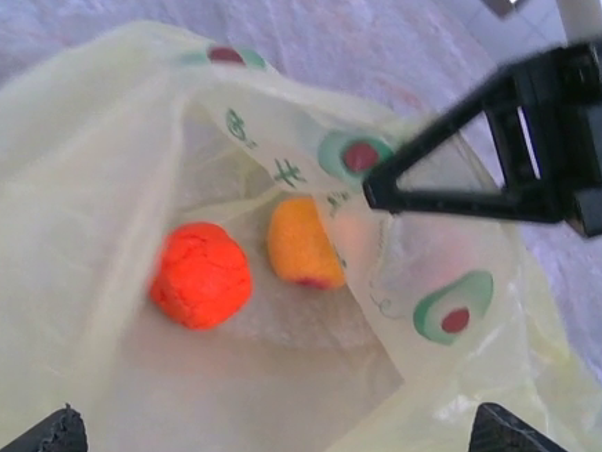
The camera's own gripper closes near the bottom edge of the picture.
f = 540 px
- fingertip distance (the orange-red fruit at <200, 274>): 206 mm
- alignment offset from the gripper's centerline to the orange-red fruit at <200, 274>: left: 40 mm and down: 76 mm
